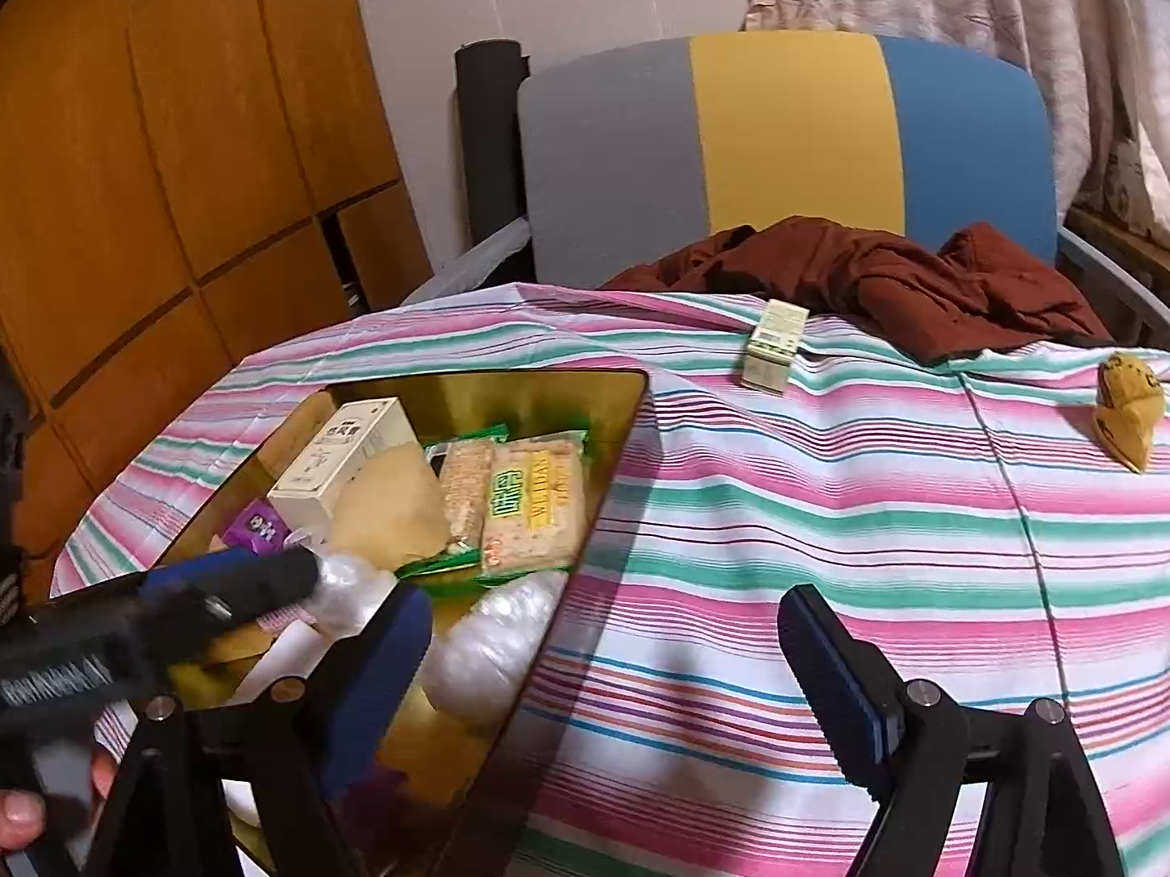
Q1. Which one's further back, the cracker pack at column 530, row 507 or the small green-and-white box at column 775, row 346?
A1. The small green-and-white box is the farther one.

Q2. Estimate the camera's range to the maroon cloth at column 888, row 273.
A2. Around 0.315 metres.

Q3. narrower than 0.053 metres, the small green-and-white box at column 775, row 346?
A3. Yes.

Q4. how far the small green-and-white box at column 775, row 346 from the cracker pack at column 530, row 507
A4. It's about 0.179 metres.

